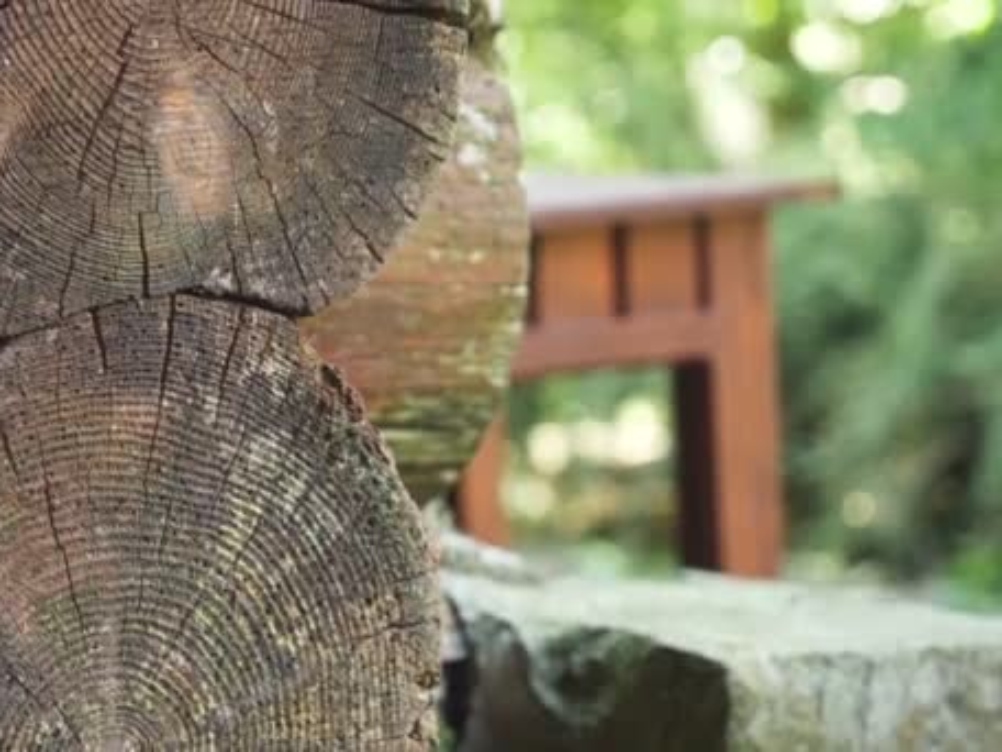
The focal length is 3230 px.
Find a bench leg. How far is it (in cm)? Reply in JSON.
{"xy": [732, 421], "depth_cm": 376.1}
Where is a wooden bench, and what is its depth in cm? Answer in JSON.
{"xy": [677, 322], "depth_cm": 373.1}
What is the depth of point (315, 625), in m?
2.256
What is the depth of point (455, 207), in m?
2.572
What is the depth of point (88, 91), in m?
2.163
